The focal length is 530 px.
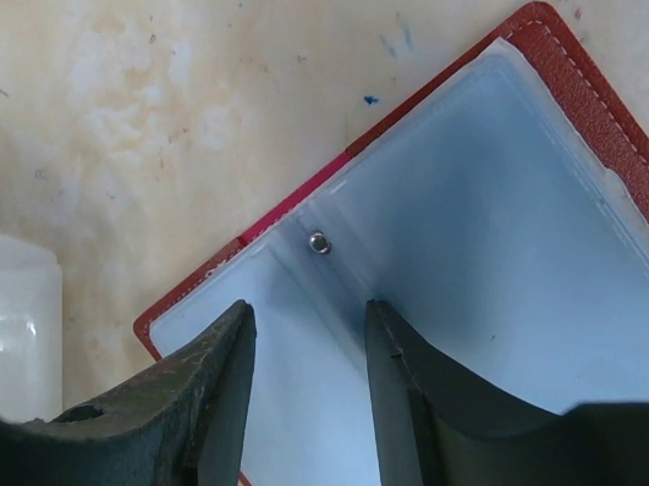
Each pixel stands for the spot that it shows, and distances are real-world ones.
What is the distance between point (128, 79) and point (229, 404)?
0.361ft

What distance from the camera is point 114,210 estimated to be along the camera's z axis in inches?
7.05

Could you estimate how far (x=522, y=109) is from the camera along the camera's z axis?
12.4 centimetres

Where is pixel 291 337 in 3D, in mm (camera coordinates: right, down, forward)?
(-10, 29, 161)

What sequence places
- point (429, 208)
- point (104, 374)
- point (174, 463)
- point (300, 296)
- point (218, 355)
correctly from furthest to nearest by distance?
point (104, 374) → point (300, 296) → point (429, 208) → point (218, 355) → point (174, 463)

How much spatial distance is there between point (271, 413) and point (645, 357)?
0.353ft

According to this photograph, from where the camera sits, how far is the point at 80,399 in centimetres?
21.1

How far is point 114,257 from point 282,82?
8.8cm

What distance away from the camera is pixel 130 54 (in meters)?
0.160

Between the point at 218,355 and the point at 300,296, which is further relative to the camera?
the point at 300,296

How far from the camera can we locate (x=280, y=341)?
16.3 centimetres

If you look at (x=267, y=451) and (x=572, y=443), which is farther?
(x=267, y=451)

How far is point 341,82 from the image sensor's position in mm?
140

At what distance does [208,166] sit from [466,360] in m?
0.094

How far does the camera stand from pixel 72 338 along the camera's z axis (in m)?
0.203

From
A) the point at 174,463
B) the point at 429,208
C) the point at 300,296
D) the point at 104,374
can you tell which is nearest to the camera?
the point at 174,463

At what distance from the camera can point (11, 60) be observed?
0.581 feet

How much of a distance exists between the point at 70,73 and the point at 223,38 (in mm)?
58

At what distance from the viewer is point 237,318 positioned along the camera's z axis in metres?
0.126

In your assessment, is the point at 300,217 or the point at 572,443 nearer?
the point at 572,443

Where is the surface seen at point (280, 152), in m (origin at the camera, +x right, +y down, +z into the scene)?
(-0.013, -0.026, 0.152)

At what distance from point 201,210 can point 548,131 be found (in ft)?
0.337

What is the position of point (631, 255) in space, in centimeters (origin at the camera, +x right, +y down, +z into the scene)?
(7.3, 0.3, 12.4)
